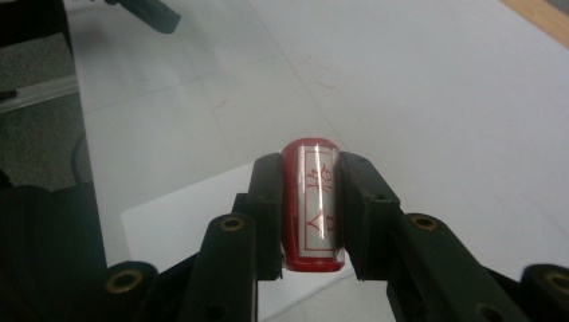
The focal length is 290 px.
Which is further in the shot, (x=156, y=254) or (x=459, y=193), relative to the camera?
(x=459, y=193)

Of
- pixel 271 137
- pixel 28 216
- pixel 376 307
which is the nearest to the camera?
pixel 376 307

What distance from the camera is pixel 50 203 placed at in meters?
0.324

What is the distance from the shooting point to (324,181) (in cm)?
9.6

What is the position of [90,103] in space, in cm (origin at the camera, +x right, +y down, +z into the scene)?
(-17.6, -5.3, 26.4)

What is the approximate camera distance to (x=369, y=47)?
0.314 metres

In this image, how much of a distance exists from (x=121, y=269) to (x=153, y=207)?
16.8 centimetres

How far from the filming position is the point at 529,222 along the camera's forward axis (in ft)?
0.725

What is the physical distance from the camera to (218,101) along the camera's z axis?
0.271 meters

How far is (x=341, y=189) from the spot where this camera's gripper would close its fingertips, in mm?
19

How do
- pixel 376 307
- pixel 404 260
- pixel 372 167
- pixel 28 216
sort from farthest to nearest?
pixel 28 216 → pixel 376 307 → pixel 372 167 → pixel 404 260

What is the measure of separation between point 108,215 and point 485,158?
307mm

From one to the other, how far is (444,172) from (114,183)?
0.266 metres

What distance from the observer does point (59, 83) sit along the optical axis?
1.138 m

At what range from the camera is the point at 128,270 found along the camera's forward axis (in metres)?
0.060

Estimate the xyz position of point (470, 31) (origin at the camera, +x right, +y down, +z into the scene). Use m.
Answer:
(0.218, -0.151, 0.336)

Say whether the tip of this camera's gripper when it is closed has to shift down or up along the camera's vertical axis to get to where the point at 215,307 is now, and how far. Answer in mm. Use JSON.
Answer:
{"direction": "down", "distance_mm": 17}

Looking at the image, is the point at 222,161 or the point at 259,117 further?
the point at 259,117

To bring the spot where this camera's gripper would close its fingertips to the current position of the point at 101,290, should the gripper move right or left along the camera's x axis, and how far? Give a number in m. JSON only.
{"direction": "left", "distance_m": 0.044}

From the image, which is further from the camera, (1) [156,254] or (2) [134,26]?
(2) [134,26]

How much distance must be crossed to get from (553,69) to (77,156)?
121.1 cm

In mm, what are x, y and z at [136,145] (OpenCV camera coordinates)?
(-123, -14, 243)

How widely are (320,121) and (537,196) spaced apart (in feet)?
0.608

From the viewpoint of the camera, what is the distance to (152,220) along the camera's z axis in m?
0.210

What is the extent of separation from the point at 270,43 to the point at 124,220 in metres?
0.223

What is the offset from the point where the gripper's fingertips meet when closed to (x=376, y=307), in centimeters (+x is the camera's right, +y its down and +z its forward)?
(5.1, 8.7, 7.5)

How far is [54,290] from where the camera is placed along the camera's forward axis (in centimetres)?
27.9
